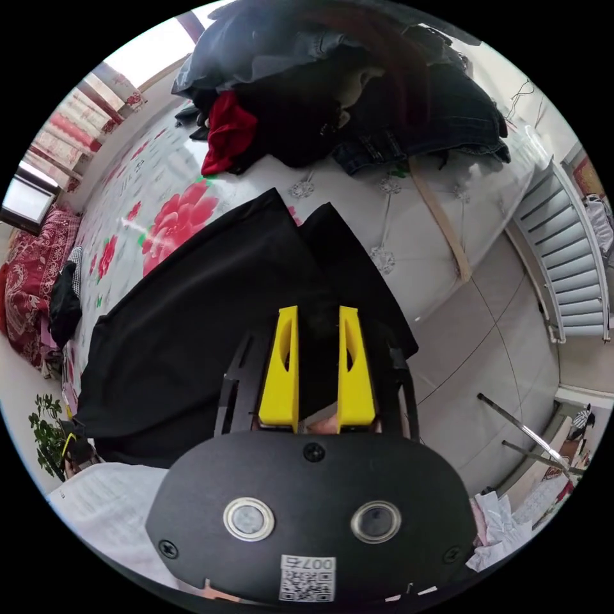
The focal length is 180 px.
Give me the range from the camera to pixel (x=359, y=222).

Maybe 213 mm.

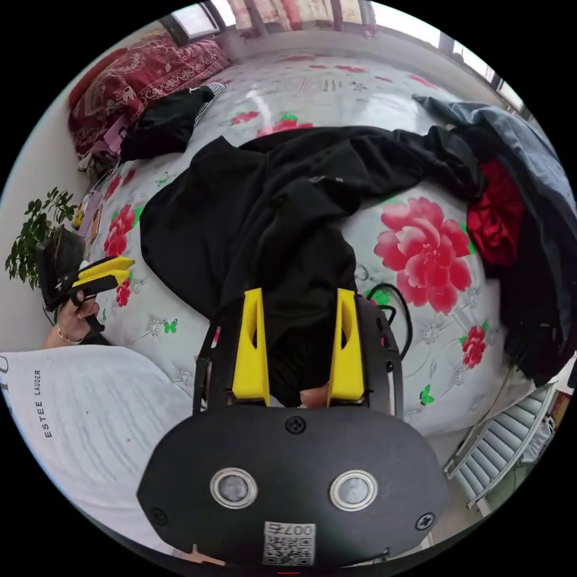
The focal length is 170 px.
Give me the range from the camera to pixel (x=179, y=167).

Maybe 287 mm.

